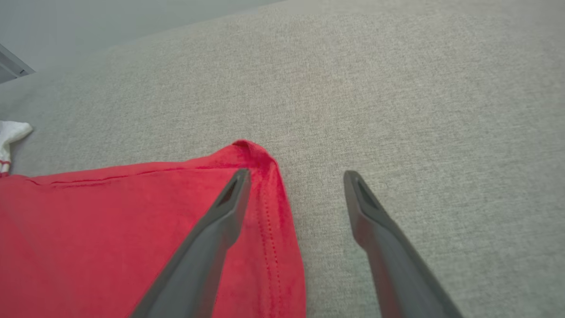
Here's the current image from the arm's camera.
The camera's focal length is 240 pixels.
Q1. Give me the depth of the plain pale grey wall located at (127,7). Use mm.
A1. 484

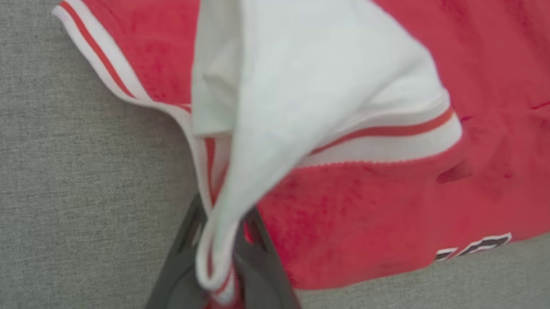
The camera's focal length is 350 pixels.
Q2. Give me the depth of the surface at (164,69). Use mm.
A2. 152

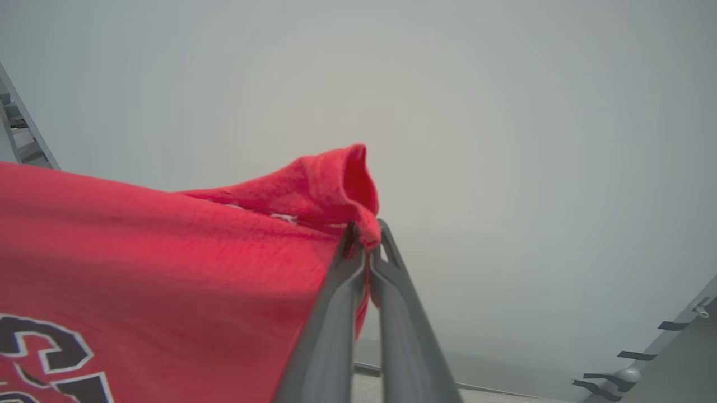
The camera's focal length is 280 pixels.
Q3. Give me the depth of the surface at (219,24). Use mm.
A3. 340

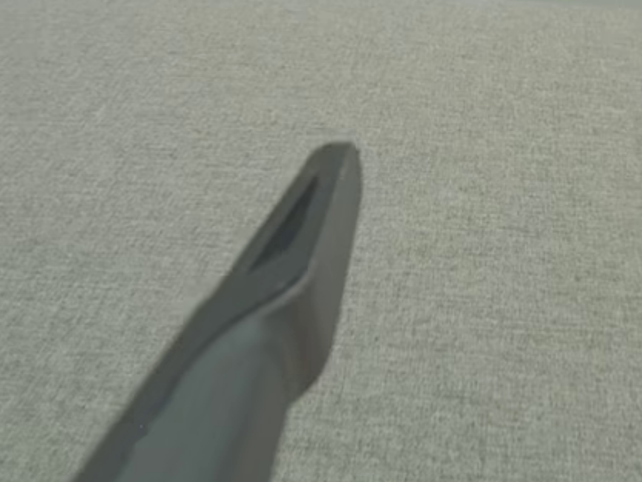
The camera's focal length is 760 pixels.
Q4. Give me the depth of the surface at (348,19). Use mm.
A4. 394

